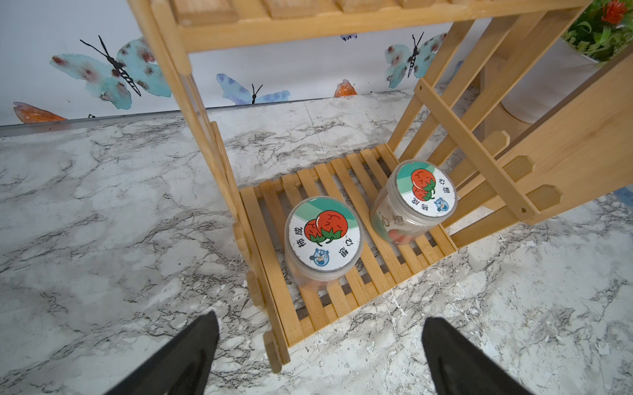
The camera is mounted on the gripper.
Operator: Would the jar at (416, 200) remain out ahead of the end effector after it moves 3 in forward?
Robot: yep
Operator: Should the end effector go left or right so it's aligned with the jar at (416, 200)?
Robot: right
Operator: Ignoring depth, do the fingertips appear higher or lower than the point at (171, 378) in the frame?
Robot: higher
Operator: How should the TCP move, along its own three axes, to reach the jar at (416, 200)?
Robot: right by 4.5 in, down by 1.2 in and forward by 6.7 in
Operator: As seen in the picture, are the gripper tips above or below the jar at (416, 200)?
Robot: below
